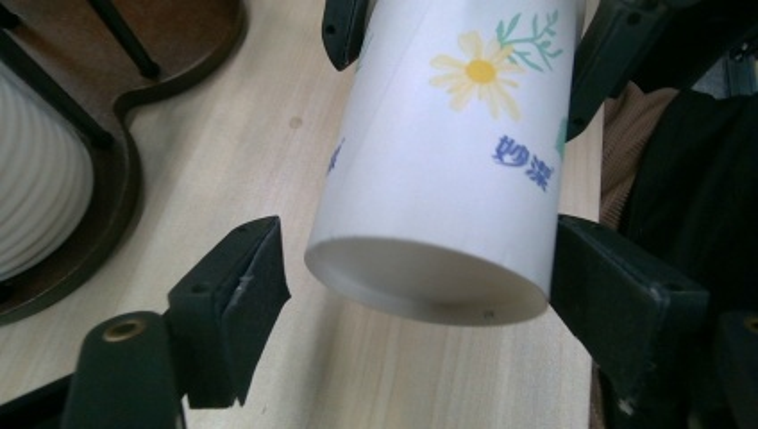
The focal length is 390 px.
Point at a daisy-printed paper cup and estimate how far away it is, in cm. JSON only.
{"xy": [433, 235], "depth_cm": 6.7}
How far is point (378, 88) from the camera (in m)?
0.082
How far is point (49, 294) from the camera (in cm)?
13.7
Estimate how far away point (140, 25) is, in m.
0.177
